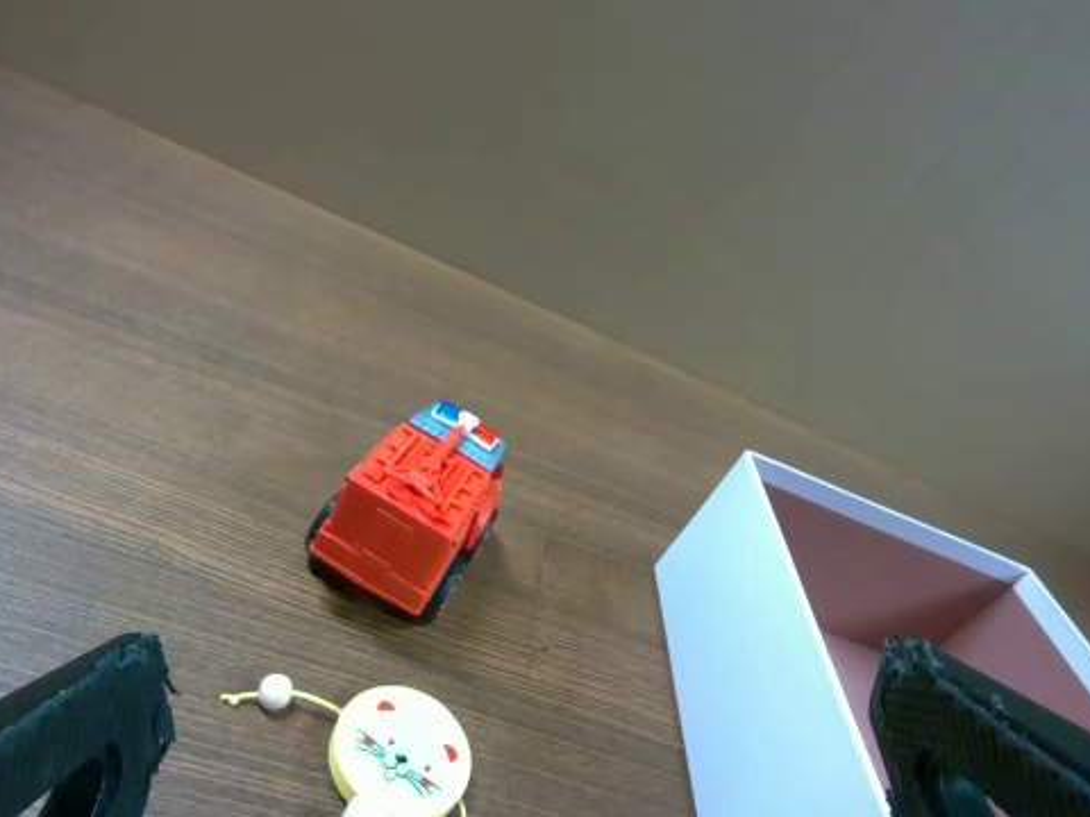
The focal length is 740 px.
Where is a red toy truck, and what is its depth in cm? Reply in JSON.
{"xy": [403, 525], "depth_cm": 27.0}
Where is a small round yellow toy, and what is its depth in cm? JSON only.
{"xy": [398, 738], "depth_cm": 25.8}
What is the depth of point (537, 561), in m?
0.37
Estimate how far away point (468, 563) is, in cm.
35.2
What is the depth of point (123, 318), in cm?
38.2
